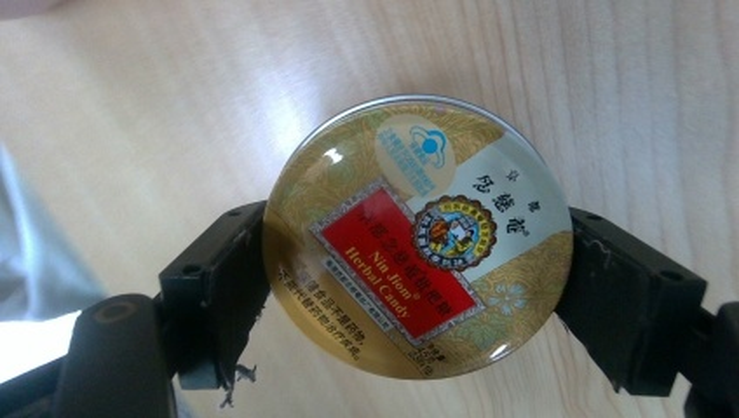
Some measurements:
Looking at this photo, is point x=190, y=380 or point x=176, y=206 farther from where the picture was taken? Point x=176, y=206
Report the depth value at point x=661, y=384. 6.8 cm
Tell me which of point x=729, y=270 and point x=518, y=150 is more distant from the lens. Point x=729, y=270
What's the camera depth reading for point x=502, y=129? 7.3 cm
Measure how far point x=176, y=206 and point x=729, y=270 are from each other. 19.6 cm
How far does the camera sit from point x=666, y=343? 6.5 cm
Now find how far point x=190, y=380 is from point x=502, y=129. 7.6 cm
